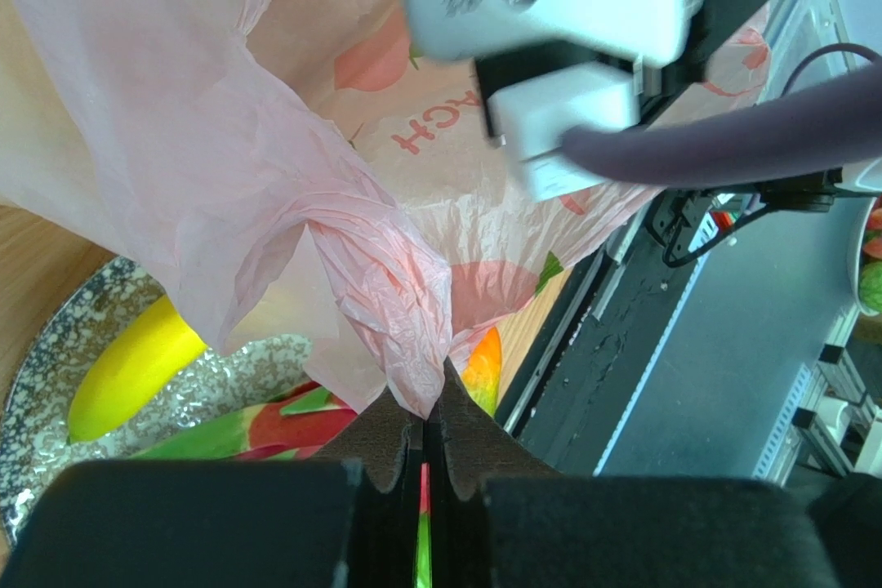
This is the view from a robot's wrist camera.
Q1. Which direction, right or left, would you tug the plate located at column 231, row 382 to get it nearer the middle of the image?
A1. Right.

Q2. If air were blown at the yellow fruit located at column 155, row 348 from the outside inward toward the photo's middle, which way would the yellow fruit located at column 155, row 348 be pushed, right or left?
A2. Right.

